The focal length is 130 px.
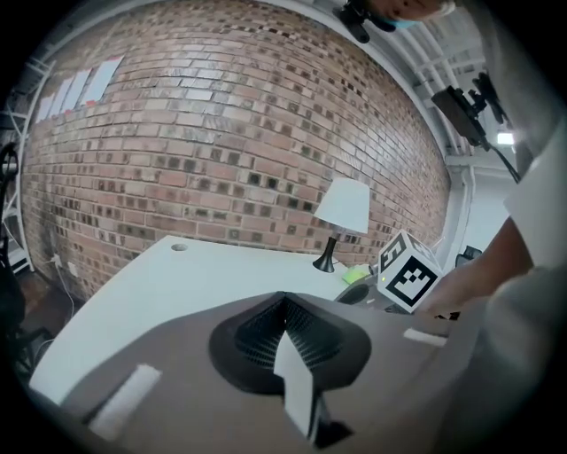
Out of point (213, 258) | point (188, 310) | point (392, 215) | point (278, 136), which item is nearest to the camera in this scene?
point (188, 310)

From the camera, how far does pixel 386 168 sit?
2.403 ft

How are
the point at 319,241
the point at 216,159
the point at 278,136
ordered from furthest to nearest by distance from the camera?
the point at 319,241
the point at 278,136
the point at 216,159

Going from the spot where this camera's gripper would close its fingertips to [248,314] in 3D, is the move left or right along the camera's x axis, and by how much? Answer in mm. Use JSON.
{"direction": "left", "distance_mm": 28}

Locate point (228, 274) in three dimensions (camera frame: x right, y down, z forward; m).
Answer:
(-0.152, 0.135, 0.346)

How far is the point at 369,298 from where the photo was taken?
0.557ft

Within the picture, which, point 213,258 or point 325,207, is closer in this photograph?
point 213,258

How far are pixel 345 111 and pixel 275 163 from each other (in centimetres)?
52.0

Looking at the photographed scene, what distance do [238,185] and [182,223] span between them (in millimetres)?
281

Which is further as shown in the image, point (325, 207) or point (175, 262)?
point (325, 207)

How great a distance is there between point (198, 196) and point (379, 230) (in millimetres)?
1103

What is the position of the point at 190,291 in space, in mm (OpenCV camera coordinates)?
(-203, 142, 241)

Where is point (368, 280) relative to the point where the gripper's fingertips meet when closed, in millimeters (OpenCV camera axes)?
(146, 44, 94)

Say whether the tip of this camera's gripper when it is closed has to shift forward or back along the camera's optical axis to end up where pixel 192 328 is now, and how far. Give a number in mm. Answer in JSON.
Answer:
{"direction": "back", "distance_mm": 62}

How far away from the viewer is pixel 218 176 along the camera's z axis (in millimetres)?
470

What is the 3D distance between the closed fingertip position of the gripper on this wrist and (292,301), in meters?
0.015

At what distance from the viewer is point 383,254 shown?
177mm

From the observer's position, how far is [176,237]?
455mm

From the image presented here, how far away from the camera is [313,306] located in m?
0.082

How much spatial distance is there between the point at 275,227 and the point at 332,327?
546 mm

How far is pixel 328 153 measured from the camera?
1.910 feet

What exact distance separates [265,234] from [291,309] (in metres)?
0.500

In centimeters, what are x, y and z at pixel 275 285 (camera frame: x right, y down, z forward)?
(-2.1, 16.6, 35.7)

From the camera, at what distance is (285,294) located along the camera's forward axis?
105 millimetres

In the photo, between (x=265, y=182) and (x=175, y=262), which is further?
(x=265, y=182)

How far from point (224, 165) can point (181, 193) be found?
0.204 m

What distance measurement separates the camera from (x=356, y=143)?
61.5cm
